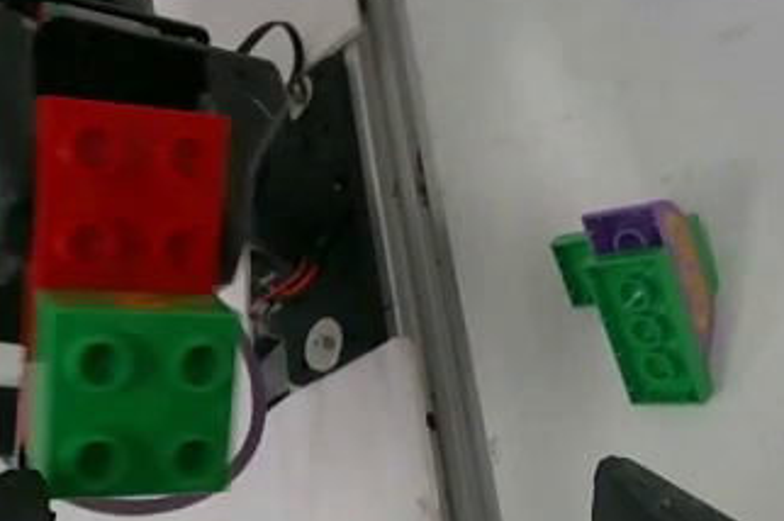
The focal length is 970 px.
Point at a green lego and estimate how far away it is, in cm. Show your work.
Location: (135, 371)
Endpoints: (29, 393), (231, 400)
Apparent span = √((231 − 29)² + (400 − 393)²) = 202 px
Physical span ≈ 3.2 cm
Distance from the camera = focal length × physical span ÷ apparent span = 970 × 3.2 ÷ 202 = 15.4 cm
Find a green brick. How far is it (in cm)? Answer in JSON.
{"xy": [648, 322], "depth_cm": 36.4}
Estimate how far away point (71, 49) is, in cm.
22.7
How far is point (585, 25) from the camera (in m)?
0.455
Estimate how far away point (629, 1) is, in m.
0.438
